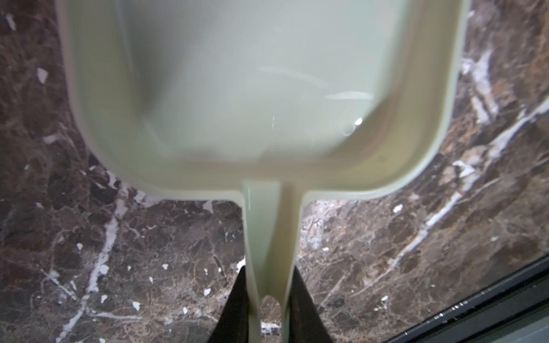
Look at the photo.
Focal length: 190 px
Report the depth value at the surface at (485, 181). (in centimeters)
Close to 10.8 cm.
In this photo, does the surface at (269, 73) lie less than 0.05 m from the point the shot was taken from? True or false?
False.
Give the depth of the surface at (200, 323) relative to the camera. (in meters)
Depth: 0.149 m.
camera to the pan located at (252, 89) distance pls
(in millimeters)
Looks like 84 mm.
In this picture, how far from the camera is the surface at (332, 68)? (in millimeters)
81 mm or so.
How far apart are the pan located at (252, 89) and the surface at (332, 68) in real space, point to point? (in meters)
My estimate is 0.035 m.
